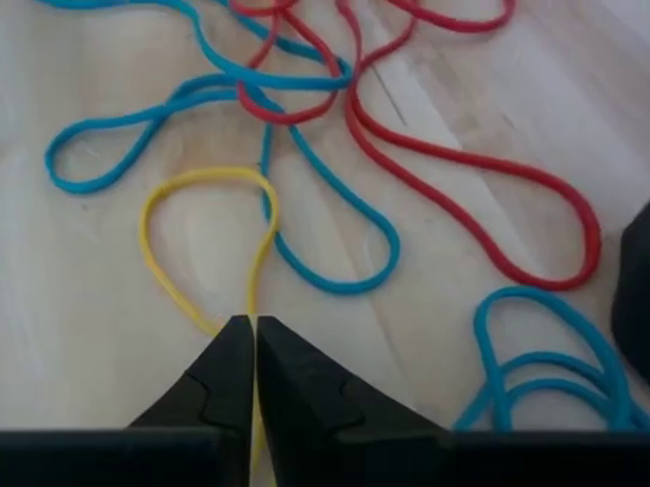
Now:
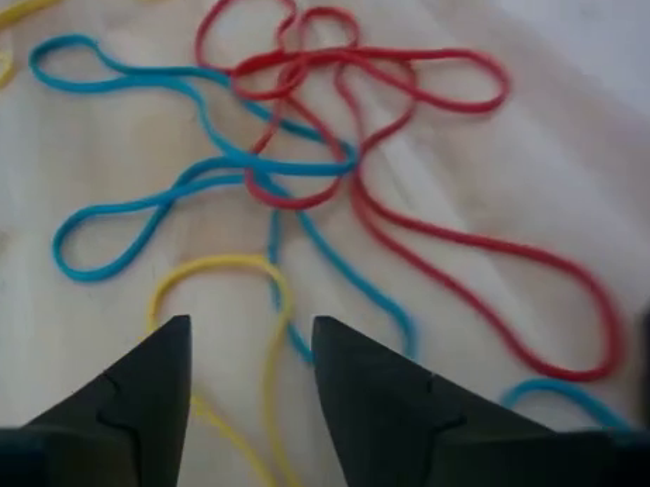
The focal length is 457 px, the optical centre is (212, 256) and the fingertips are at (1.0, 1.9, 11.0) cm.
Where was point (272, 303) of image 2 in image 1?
[263, 214]
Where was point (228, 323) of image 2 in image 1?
[218, 232]
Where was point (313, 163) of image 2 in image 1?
[307, 79]
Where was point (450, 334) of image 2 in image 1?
[434, 246]
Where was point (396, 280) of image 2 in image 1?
[385, 195]
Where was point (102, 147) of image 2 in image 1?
[94, 62]
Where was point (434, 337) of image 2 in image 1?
[417, 248]
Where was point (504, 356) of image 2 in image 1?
[483, 267]
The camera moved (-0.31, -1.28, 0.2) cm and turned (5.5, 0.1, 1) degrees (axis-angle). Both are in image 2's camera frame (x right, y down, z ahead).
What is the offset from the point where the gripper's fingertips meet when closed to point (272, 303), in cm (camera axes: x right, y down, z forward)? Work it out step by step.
Same point in image 1: (263, 214)
Lens distortion: small
With the camera's turn undone = (263, 214) rotated by (-5.5, -0.1, -1) degrees = (262, 257)
Shift in y = 257 − 303 = -46 px
Pixels from centre = 257 − 256 = 1 px
Depth = (focal length × move down − pixels from centre × move ahead) ÷ shift = (457 × (-1.28) − 1 × 0.2) ÷ (-46) = (-584.96 − 0.2) ÷ (-46) = -585.16 ÷ (-46) = 12.7 cm
Right of the camera = (x − centre x) × depth ÷ focal length = (272 − 212) × 12.7 ÷ 457 = 1.7 cm
Down from the camera = (y − centre y) × depth ÷ focal length = (303 − 256) × 12.7 ÷ 457 = 1.3 cm
Offset = (right, down, depth) − fingertips = (1.7, 1.3, 12.7) − (1.0, 1.9, 11.0) = (0.7, -0.6, 1.7) cm
Between the fingers? no
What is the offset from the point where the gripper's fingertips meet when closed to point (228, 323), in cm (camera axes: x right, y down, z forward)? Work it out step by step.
Same point in image 1: (218, 232)
Lens distortion: small
With the camera's turn undone = (218, 232) rotated by (-5.5, -0.1, -1) degrees = (217, 276)
Shift in y = 276 − 323 = -47 px
Pixels from centre = 276 − 256 = 20 px
Depth = (focal length × move down − pixels from centre × move ahead) ÷ shift = (457 × (-1.28) − 20 × 0.2) ÷ (-47) = (-584.96 − 4) ÷ (-47) = -588.96 ÷ (-47) = 12.5 cm
Right of the camera = (x − centre x) × depth ÷ focal length = (228 − 212) × 12.5 ÷ 457 = 0.4 cm
Down from the camera = (y − centre y) × depth ÷ focal length = (323 − 256) × 12.5 ÷ 457 = 1.8 cm
Offset = (right, down, depth) − fingertips = (0.4, 1.8, 12.5) − (1.0, 1.9, 11.0) = (-0.6, -0.1, 1.5) cm
Between the fingers? maybe
